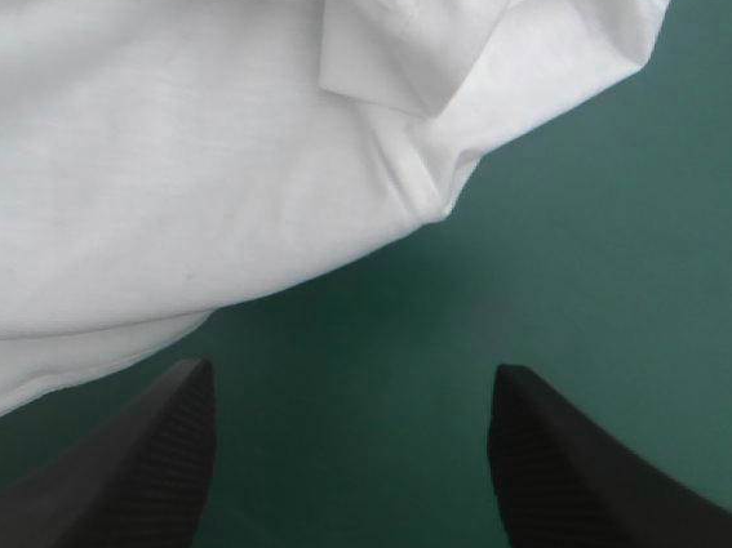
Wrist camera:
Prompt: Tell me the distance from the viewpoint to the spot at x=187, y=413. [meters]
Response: 0.104 metres

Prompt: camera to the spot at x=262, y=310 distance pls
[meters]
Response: 0.193 metres

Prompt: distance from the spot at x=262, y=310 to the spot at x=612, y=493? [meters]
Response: 0.130 metres

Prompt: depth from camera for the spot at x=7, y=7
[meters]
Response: 0.156 metres

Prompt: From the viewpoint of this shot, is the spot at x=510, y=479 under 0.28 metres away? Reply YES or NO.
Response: YES

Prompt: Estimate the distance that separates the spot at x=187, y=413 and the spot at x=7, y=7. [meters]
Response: 0.121 metres

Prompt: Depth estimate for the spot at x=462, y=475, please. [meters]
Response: 0.204 metres

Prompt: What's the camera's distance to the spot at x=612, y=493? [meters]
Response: 0.080 metres

